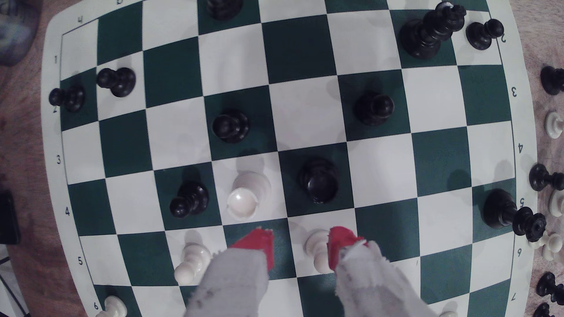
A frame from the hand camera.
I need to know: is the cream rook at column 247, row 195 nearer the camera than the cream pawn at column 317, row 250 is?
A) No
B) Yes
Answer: B
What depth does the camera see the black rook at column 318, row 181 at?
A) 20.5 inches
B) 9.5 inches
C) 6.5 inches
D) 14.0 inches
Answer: C
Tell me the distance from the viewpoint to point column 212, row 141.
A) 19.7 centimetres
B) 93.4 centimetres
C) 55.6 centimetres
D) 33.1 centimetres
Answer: A
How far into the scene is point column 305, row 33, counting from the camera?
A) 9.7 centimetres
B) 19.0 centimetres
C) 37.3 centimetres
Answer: B
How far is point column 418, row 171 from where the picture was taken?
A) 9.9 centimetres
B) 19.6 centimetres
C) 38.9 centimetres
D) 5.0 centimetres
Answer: B
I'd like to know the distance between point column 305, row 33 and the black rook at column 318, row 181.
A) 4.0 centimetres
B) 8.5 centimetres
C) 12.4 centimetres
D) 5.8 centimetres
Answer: B
